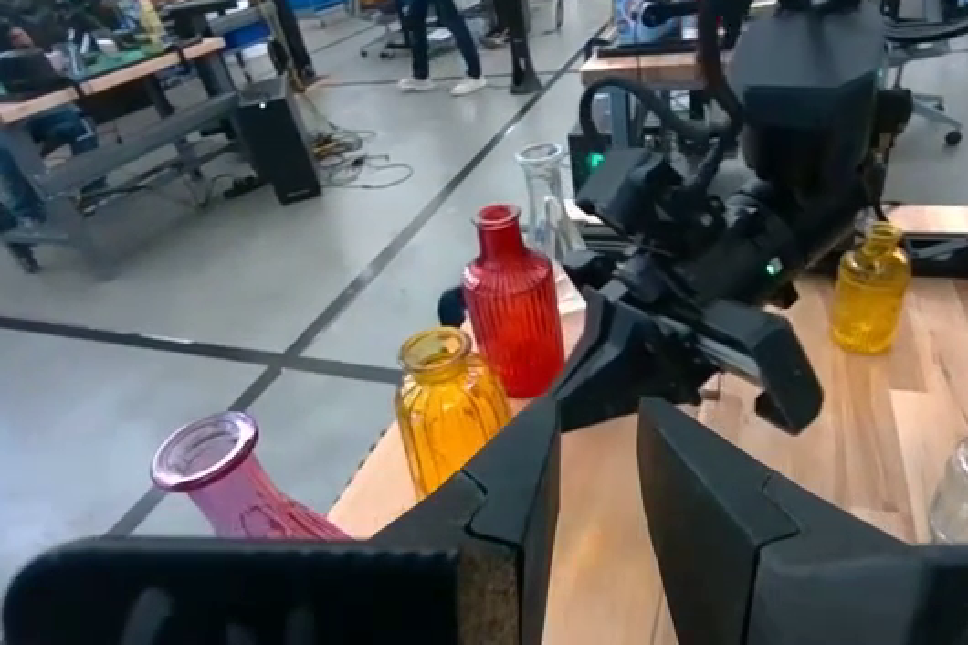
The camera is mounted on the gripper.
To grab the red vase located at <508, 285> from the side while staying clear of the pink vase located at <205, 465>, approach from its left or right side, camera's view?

Right.

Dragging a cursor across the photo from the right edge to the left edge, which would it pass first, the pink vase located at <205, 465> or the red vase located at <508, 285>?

The red vase.

